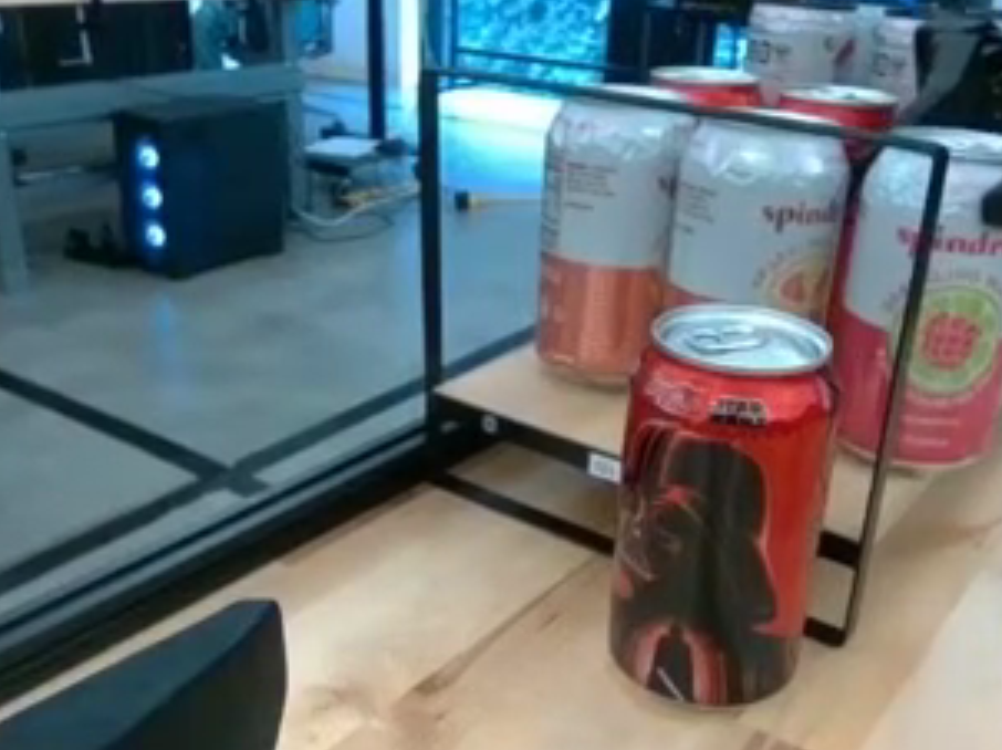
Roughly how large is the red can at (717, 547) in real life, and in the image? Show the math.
True span ≈ 12.7 cm
Opposite edges: (702, 706), (742, 306)
Apparent span = sqrt((742 - 702)^2 + (706 - 306)^2) = 402 px
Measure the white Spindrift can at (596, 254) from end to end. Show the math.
True span ≈ 11.7 cm
Opposite edges: (573, 373), (630, 87)
Apparent span = sqrt((630 - 573)^2 + (373 - 87)^2) = 292 px
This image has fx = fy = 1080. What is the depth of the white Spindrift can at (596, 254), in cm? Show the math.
Distance = focal length * true span / apparent span = 1080 * 11.7 / 292 = 43.3 cm
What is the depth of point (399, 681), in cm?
34.9
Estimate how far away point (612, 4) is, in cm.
344.9
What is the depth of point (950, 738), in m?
0.334
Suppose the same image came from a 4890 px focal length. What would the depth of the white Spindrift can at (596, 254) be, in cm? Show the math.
Distance = focal length * true span / apparent span = 4890 * 11.7 / 292 = 195.9 cm
